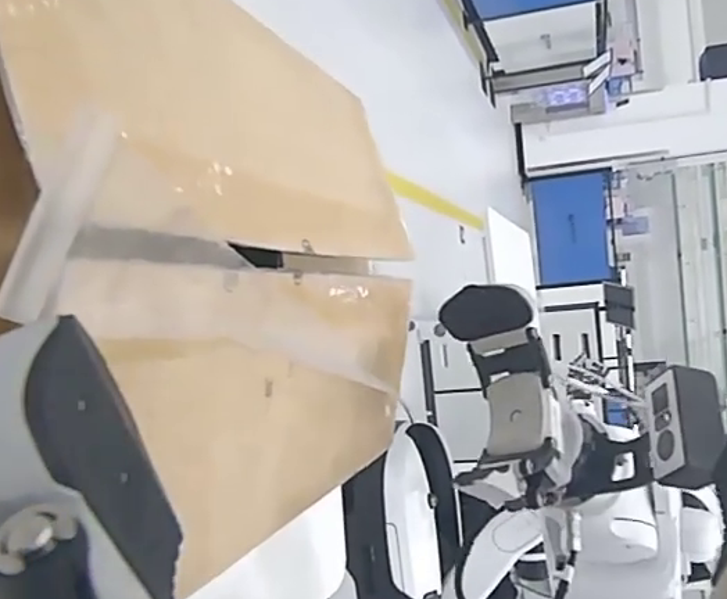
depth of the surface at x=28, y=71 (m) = 0.18
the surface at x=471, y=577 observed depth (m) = 1.93
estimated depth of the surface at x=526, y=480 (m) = 0.40
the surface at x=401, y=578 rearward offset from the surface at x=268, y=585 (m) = 1.26
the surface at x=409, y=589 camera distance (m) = 1.86
